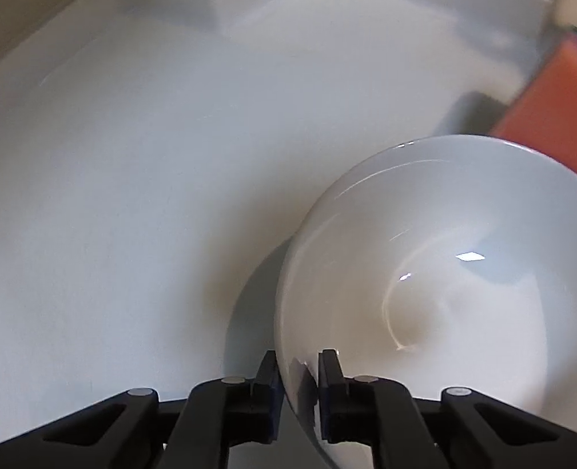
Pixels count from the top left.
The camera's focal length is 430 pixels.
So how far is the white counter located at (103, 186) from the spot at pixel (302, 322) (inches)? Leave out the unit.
7.6
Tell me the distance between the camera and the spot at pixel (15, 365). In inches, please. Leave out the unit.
8.7
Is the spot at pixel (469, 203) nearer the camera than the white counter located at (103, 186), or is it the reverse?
spot at pixel (469, 203)
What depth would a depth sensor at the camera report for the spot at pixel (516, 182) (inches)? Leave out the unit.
6.5
